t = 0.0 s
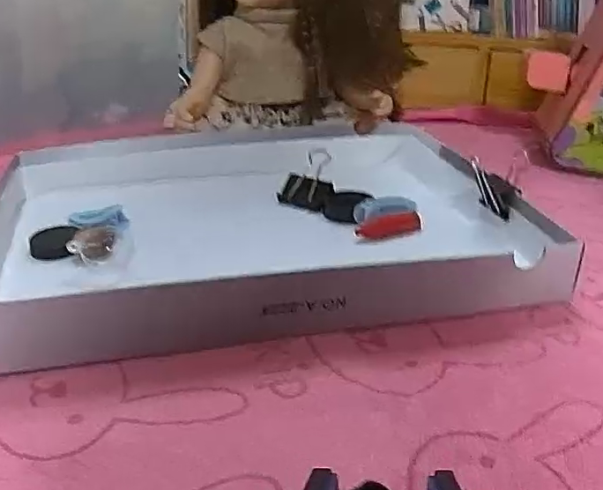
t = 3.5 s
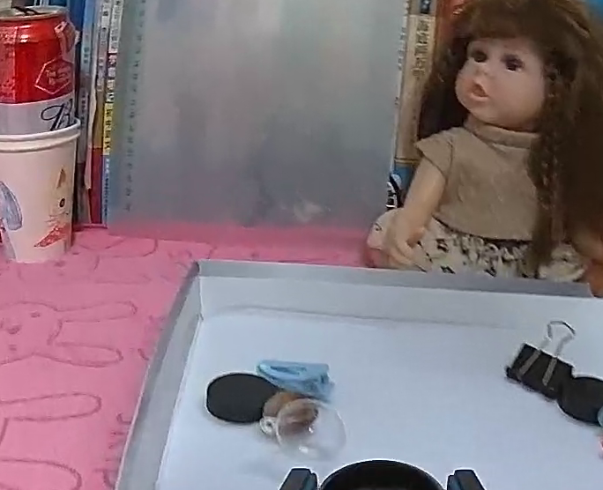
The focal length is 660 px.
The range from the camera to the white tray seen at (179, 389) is 31.2 centimeters.
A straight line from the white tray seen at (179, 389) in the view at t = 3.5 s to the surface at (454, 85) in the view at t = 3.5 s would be 28.6 centimeters long.
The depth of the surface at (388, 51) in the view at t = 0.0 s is 52.4 centimeters.
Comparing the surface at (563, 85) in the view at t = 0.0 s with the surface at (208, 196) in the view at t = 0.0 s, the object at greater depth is the surface at (563, 85) in the view at t = 0.0 s.
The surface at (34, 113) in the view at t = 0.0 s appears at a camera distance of 56.0 centimeters.
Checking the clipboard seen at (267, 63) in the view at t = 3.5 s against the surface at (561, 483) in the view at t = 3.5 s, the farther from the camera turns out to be the clipboard seen at (267, 63) in the view at t = 3.5 s.
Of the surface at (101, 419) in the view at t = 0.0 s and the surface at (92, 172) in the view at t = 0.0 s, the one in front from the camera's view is the surface at (101, 419) in the view at t = 0.0 s.
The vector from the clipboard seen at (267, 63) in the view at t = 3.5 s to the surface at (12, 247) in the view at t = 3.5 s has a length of 24.0 centimeters.
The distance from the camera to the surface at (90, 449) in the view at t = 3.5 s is 26.9 centimeters.
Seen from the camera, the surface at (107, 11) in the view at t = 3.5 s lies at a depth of 48.8 centimeters.
